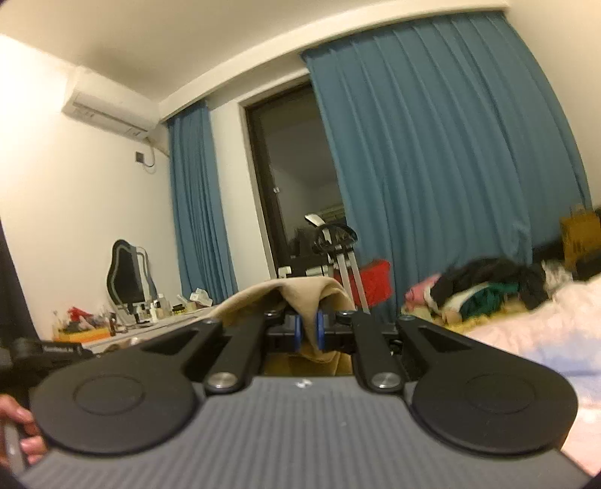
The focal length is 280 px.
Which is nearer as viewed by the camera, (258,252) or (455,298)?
(455,298)

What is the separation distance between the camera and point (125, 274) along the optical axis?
1513 millimetres

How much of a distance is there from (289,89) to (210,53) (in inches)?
28.53

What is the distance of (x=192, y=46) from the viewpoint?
5.439 ft

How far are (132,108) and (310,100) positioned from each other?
1.379 meters

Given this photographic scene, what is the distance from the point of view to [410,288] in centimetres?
156.4

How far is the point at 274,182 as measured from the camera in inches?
84.47

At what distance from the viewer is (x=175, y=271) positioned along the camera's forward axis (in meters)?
2.024

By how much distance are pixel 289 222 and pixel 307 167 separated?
16.93 inches

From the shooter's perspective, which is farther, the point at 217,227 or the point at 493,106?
the point at 217,227

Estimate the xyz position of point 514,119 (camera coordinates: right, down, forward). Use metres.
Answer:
(1.384, -0.736, 1.336)

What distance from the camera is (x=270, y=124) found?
85.25 inches

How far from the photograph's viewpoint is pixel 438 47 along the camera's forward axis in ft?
4.912

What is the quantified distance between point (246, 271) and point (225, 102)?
1.443m

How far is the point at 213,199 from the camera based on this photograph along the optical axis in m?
2.046

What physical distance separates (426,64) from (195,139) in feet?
6.204

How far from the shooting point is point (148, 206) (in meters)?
1.902

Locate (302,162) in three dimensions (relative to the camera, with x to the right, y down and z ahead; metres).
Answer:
(-0.011, -0.522, 2.072)

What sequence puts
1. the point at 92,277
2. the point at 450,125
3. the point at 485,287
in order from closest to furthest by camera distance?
the point at 485,287, the point at 92,277, the point at 450,125

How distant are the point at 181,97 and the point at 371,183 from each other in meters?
1.761

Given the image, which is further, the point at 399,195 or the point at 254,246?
the point at 254,246

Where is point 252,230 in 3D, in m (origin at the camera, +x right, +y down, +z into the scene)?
(-0.386, -0.005, 2.046)

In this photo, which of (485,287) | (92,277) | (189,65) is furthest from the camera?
(189,65)
